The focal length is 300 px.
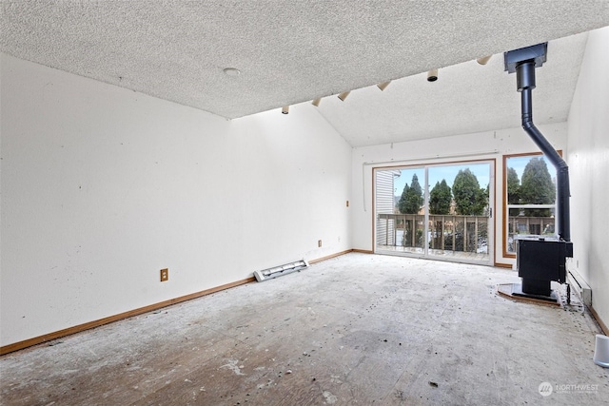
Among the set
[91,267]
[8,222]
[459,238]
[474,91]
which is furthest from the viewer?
[459,238]

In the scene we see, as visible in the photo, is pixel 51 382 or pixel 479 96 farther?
pixel 479 96

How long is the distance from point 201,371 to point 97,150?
212 cm

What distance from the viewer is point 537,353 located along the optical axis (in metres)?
2.16

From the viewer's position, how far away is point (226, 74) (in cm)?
254

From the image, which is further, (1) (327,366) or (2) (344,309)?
(2) (344,309)

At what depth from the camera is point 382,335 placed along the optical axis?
248cm

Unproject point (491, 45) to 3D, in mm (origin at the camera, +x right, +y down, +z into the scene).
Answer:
(1301, -1099, 2064)

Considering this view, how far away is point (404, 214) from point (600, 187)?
352cm

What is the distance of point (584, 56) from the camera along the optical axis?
311 centimetres

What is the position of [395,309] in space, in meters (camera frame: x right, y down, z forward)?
(0.94, 1.10, 3.05)

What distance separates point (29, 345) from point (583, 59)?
580cm

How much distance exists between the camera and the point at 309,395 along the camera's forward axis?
67.7 inches

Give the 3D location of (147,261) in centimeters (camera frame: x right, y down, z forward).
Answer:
(-161, 61, 305)

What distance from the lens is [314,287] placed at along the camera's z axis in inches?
153

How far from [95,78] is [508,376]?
12.9 ft

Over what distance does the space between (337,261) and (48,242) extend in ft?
13.8

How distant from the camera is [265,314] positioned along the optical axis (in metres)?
2.97

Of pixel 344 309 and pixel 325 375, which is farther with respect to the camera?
pixel 344 309

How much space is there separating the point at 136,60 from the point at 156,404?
2.37 meters

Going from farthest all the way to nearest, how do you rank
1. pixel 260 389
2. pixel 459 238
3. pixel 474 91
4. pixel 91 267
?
1. pixel 459 238
2. pixel 474 91
3. pixel 91 267
4. pixel 260 389

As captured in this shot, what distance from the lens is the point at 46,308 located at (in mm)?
2396

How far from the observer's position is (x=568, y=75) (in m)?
3.49
